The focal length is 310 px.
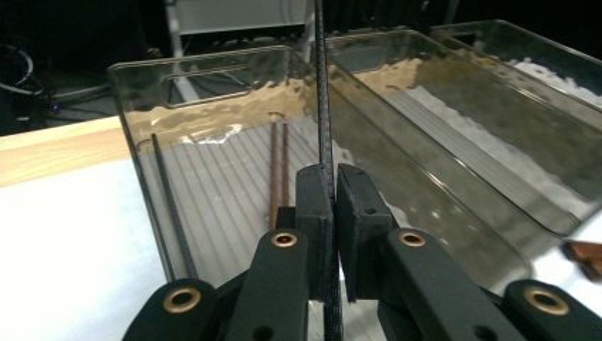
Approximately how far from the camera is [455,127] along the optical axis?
36.1 centimetres

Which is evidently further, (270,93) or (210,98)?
(270,93)

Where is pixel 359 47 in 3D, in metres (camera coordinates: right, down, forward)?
(0.067, -0.140, 0.350)

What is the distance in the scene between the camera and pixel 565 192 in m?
0.282

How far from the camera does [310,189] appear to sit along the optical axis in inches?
3.57

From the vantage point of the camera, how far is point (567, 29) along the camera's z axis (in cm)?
103.5

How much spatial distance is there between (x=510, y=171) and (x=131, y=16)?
1.269 meters

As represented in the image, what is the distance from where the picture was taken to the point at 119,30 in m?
1.146

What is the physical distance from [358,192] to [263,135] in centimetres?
23.0

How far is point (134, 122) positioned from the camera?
265 mm

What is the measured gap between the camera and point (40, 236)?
0.679 ft

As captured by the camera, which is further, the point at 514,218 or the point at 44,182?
the point at 44,182

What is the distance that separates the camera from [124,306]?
0.602ft

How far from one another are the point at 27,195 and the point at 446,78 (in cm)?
41.1

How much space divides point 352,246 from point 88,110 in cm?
155.6

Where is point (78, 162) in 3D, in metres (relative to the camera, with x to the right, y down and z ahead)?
(-0.201, -0.007, 0.276)

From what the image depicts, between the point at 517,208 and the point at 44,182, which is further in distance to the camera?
the point at 44,182

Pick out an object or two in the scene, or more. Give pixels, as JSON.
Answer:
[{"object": "dark chopstick", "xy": [323, 107]}]
